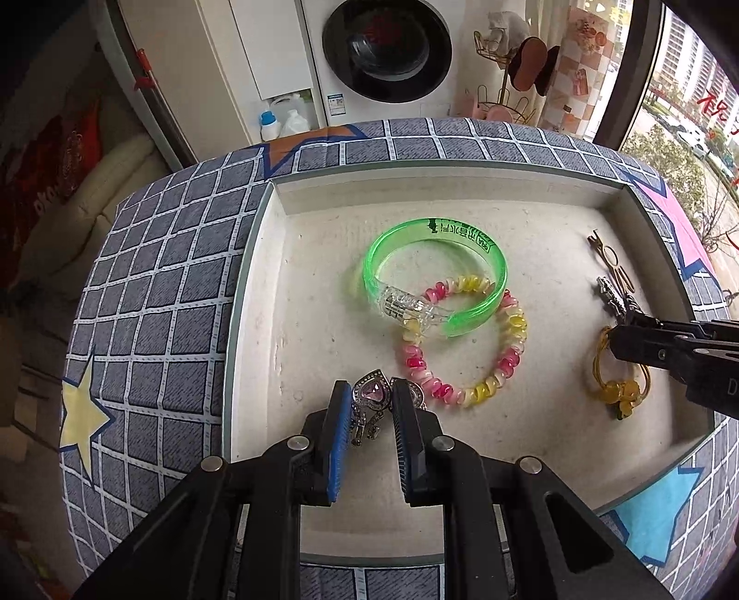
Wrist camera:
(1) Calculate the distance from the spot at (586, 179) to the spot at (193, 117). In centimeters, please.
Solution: Just about 103.9 centimeters.
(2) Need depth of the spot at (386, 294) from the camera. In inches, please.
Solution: Roughly 5.4 inches from the viewpoint.
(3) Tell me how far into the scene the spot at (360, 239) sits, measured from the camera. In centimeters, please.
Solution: The spot at (360, 239) sits about 17.6 centimeters away.
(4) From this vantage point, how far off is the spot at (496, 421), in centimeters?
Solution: Depth: 12.4 centimeters.
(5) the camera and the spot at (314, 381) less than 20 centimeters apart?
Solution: Yes
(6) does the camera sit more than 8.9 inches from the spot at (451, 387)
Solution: No
